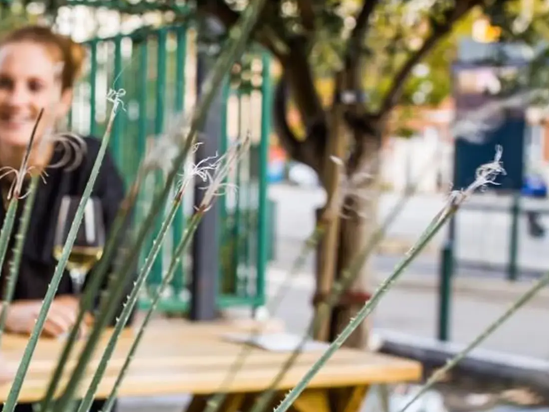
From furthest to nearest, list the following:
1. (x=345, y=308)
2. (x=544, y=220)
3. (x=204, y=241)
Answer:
(x=544, y=220) > (x=204, y=241) > (x=345, y=308)

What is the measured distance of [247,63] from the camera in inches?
192

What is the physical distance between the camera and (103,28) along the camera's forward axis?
239 inches

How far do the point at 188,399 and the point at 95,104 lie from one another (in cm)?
161

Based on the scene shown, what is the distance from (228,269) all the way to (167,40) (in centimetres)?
112

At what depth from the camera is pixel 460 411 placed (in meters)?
7.05

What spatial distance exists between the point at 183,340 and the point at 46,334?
46 centimetres

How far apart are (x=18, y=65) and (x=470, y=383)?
5031 mm

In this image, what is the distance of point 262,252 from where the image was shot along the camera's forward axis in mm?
6296

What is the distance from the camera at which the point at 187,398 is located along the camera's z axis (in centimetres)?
583

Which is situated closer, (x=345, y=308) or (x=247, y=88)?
(x=247, y=88)

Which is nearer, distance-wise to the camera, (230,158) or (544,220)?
(230,158)

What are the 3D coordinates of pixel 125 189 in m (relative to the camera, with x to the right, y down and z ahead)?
(-0.50, -0.06, 4.67)

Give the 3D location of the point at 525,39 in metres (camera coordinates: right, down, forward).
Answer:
(0.85, -0.57, 4.94)

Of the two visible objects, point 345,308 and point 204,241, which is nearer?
point 345,308

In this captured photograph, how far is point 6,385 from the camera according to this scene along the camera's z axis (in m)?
2.52

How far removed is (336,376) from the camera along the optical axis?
9.89 feet

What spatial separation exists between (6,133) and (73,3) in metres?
1.80

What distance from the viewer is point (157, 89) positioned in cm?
607

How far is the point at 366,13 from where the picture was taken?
14.6 ft

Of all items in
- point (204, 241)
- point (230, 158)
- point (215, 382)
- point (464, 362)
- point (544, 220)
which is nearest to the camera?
point (230, 158)

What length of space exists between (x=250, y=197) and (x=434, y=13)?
1844mm

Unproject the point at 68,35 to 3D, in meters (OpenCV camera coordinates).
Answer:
(-0.70, -0.58, 4.67)
